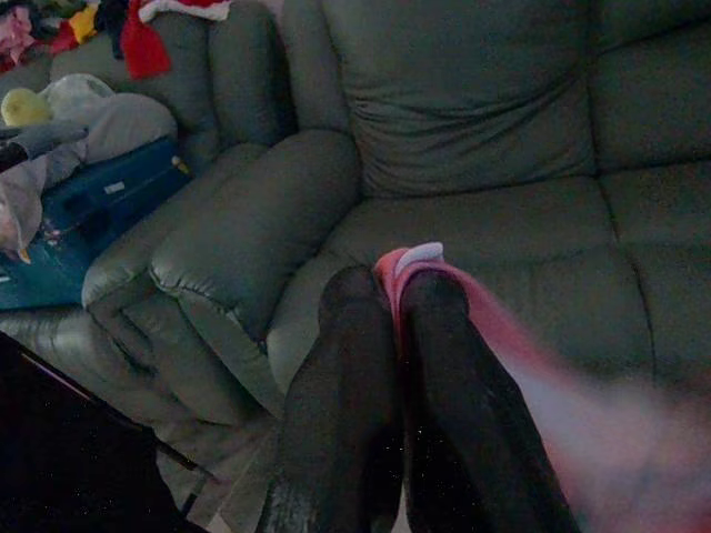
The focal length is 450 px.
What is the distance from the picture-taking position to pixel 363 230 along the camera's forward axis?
0.882 m

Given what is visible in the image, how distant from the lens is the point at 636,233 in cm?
66.1

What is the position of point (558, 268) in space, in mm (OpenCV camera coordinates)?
(280, -2, 626)

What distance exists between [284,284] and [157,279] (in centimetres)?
21.0

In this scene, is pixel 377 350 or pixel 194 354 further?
pixel 194 354

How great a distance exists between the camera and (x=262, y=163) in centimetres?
92.3

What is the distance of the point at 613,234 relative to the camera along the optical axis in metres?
0.674

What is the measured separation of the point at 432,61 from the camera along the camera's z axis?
0.875 metres

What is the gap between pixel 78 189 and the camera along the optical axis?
882mm

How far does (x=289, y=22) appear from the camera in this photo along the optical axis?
1.047 metres

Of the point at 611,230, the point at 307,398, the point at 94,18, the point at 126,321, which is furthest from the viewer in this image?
the point at 94,18

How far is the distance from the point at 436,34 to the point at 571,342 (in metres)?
0.633

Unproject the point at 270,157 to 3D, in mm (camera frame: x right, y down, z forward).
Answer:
(-182, -236, 944)

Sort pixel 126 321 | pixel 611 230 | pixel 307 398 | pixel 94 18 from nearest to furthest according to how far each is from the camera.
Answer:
pixel 307 398
pixel 611 230
pixel 126 321
pixel 94 18

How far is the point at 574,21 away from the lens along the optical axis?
2.766 feet

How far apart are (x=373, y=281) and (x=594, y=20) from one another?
3.293ft

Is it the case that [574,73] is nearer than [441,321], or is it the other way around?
[441,321]

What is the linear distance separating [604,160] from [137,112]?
1.002m

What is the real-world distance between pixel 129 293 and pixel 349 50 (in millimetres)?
652

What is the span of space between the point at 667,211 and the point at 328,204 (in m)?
0.580

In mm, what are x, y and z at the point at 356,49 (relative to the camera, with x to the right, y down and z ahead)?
(-3, -457, 929)

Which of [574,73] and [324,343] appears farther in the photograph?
[574,73]

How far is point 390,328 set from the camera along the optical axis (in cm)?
7.5
